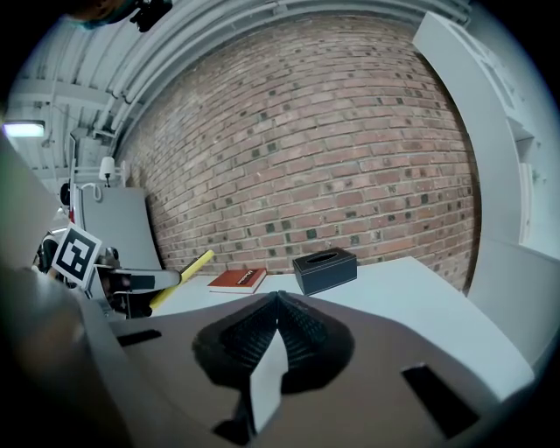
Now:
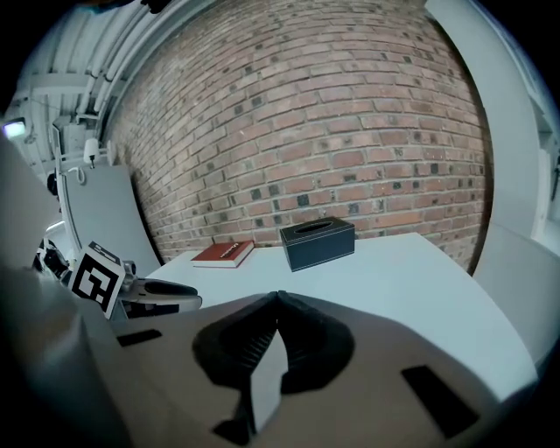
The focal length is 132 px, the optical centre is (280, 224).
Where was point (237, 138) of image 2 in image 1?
[254, 179]
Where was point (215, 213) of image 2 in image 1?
[231, 243]
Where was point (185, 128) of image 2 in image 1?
[204, 163]
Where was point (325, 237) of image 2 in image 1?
[332, 266]
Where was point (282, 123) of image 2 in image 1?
[293, 168]
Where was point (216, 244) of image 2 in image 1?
[229, 270]
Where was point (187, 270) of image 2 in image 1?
[203, 295]
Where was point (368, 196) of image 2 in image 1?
[367, 228]
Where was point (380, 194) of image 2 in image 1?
[377, 226]
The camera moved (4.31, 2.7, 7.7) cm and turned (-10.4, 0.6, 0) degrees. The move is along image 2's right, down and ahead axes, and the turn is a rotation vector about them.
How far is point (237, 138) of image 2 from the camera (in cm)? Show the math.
Same point in image 1: (254, 179)
Lens distortion: too large to triangulate
Depth by eye ≈ 44.1 cm
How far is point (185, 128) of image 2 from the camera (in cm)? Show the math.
Same point in image 1: (204, 163)
Lens distortion: too large to triangulate
Depth by eye ≈ 46.9 cm
